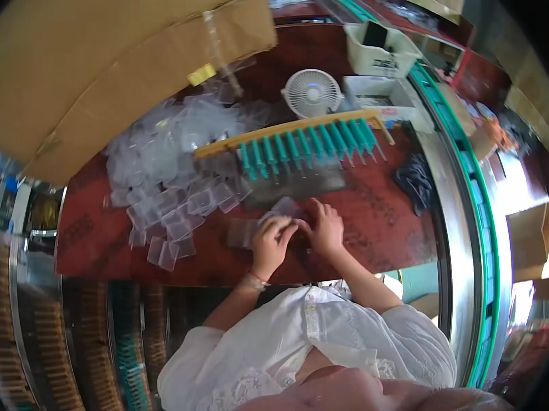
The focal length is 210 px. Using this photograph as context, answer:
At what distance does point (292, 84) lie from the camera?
0.53 metres

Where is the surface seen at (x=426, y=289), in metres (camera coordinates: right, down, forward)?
(1.197, 0.621, 1.226)

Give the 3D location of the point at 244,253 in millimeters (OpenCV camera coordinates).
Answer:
(-83, 133, 573)

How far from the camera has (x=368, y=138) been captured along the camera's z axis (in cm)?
45.8

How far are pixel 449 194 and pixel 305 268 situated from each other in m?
0.52

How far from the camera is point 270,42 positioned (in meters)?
0.34

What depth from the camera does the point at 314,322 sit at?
26.9 centimetres

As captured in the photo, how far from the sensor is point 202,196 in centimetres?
59.2

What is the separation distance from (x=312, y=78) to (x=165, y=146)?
0.45 m

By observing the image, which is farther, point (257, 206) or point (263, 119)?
point (263, 119)

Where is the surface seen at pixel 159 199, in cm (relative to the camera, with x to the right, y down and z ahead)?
(-35.8, -2.2, 59.2)

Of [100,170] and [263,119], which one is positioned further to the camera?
[263,119]

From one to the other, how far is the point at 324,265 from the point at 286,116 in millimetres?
514

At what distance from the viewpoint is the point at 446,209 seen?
0.49m

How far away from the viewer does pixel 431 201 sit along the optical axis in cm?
51.5

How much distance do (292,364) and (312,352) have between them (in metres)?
0.04

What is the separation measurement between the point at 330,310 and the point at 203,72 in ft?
1.61

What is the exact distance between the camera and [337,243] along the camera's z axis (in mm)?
464

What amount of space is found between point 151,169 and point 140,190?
0.323 feet

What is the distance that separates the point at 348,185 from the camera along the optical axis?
22.80 inches
